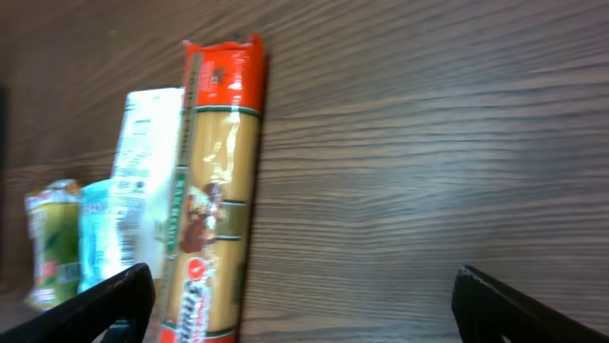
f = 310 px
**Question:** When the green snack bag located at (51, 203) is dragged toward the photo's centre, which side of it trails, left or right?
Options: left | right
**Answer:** left

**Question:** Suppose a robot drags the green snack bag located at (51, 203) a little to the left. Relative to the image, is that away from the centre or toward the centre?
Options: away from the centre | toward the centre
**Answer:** away from the centre

